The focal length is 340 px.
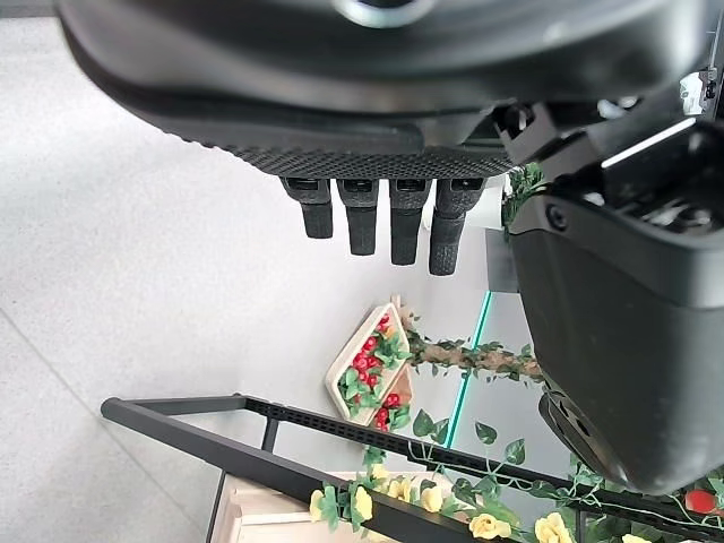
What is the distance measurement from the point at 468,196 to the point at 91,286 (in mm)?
691

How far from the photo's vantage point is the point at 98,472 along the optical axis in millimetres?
594

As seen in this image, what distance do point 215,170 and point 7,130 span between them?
341 mm

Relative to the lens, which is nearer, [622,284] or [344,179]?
[622,284]

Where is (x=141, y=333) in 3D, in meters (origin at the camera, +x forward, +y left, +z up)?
(0.651, 0.449, -0.097)

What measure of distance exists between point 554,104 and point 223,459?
546 millimetres

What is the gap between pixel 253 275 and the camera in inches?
34.95

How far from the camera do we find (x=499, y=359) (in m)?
1.384

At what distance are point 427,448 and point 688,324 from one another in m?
0.630

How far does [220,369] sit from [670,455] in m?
0.875

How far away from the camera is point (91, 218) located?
574 millimetres

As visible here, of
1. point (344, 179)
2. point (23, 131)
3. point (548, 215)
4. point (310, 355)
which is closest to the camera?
point (548, 215)

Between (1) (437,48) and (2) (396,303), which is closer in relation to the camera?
(1) (437,48)

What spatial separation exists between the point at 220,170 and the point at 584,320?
86.2 cm

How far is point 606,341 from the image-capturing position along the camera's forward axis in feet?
0.217

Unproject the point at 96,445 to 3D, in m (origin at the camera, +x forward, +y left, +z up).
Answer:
(0.591, 0.489, -0.283)

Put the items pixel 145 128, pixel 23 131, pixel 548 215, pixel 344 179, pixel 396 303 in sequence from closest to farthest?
pixel 548 215, pixel 344 179, pixel 23 131, pixel 145 128, pixel 396 303

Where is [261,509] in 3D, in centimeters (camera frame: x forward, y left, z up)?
(38.3, 13.1, -25.4)

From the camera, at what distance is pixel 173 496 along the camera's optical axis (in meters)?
0.716

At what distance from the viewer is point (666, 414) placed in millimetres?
63

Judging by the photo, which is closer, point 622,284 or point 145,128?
point 622,284

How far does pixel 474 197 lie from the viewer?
12.0 cm

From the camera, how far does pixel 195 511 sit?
0.760 meters
